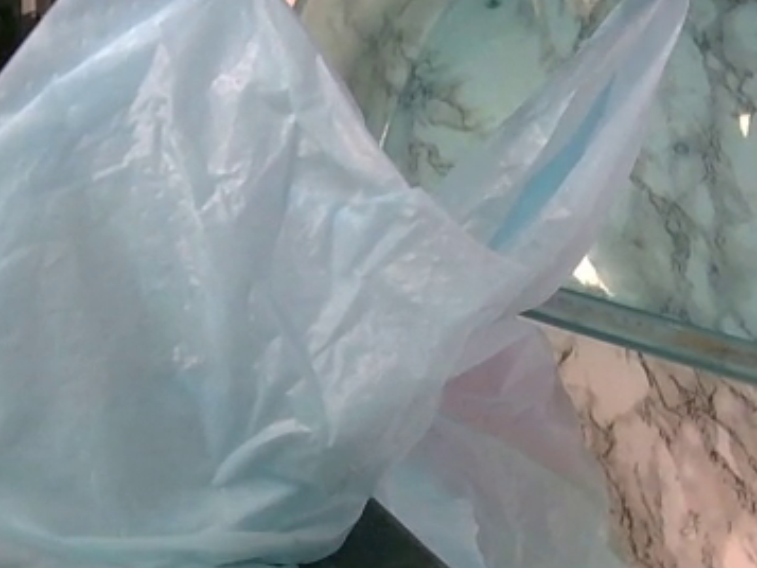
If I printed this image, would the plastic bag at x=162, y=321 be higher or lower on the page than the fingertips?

Higher.

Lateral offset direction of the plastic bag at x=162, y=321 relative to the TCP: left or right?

Left.

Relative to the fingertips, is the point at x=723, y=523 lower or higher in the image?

Lower.

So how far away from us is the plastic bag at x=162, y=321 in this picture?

99 mm.

